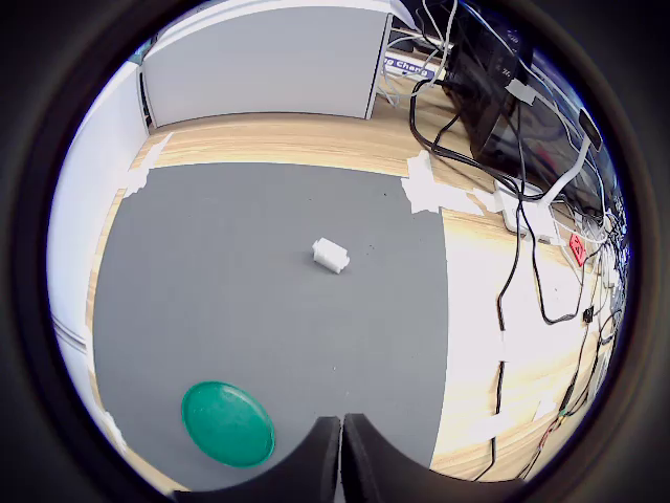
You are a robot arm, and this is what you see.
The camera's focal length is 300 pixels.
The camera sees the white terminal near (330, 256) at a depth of 24 cm.
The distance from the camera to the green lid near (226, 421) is 18 cm.
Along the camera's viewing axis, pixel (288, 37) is 21 cm out.
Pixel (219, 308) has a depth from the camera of 23 cm.
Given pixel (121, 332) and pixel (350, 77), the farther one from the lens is pixel (350, 77).
